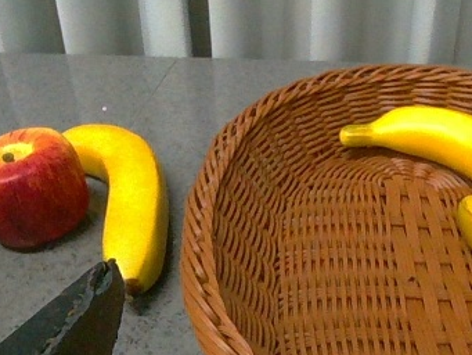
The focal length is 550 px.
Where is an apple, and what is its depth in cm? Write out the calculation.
Pixel: (24, 182)
Endpoints: (1, 137), (53, 241)
Size in the image = √((53 − 1)² + (241 − 137)²) = 116 px
Physical size ≈ 7.2 cm
Distance from the camera = focal length × physical size / size in the image = 550 × 7.2 / 116 = 34.1 cm
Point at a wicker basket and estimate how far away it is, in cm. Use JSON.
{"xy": [349, 321], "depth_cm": 28.0}
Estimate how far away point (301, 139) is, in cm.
39.4
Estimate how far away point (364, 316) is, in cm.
28.3
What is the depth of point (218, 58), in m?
0.627
